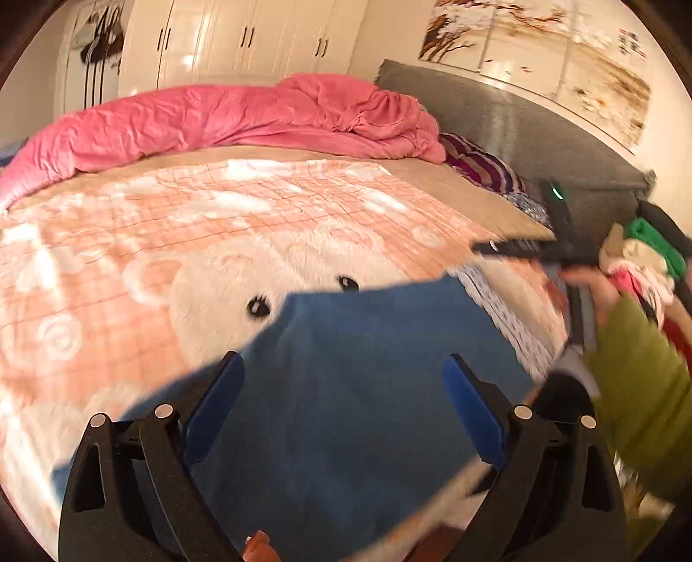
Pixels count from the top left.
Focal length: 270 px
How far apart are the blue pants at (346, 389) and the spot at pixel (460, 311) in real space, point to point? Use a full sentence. The actual distance between the blue pants at (346, 389) and the spot at pixel (460, 311) is close to 0.19 metres.
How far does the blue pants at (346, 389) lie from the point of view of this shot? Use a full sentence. The camera is separated from the blue pants at (346, 389) by 0.21 metres.
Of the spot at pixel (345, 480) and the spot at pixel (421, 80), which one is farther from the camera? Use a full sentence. Of the spot at pixel (421, 80) and the spot at pixel (345, 480), the more distant from the viewpoint is the spot at pixel (421, 80).
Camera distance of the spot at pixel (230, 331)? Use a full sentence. Seen from the camera, the spot at pixel (230, 331) lies at a depth of 0.23 metres.
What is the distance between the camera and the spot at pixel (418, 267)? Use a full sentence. The estimated depth of the spot at pixel (418, 267) from the camera is 0.39 metres.
